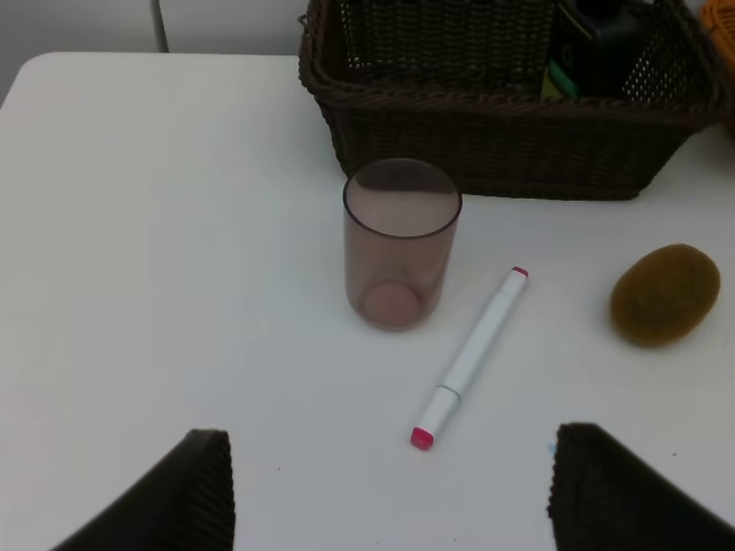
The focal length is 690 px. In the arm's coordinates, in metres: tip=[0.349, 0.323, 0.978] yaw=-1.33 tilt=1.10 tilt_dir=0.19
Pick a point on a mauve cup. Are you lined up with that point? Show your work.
Mauve cup: at (402, 203)
Going straight down, the gripper lands: below the image
Offset right in the image: about 0.036 m
Offset up in the image: about 0.258 m
Image right, in the arm's axes = (cos(yaw), sin(yaw)) = (cos(-1.33), sin(-1.33)) = (0.238, -0.971)
Image up, in the arm's axes = (-sin(yaw), cos(yaw)) = (0.971, 0.238)
Move = offset right * image right + offset up * image up = 0.036 * (0.238, -0.971) + 0.258 * (0.971, 0.238) = (0.259, 0.026) m
Target = tip + move = (0.349, 0.323) + (0.259, 0.026) = (0.608, 0.349) m
Length of the move = sqrt(0.259^2 + 0.026^2) = 0.260 m
Lined up (within 0.02 m)? 0.260 >= 0.02, so no
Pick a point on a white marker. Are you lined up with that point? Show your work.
White marker: at (450, 390)
Going straight down, the gripper lands: below the image
Offset right in the image: about 0.073 m
Offset up in the image: about 0.171 m
Image right, in the arm's axes = (cos(yaw), sin(yaw)) = (cos(-1.33), sin(-1.33)) = (0.238, -0.971)
Image up, in the arm's axes = (-sin(yaw), cos(yaw)) = (0.971, 0.238)
Move = offset right * image right + offset up * image up = 0.073 * (0.238, -0.971) + 0.171 * (0.971, 0.238) = (0.183, -0.030) m
Target = tip + move = (0.349, 0.323) + (0.183, -0.030) = (0.532, 0.293) m
Length of the move = sqrt(0.183^2 + (-0.030)^2) = 0.185 m
Lined up (within 0.02 m)? 0.185 >= 0.02, so no
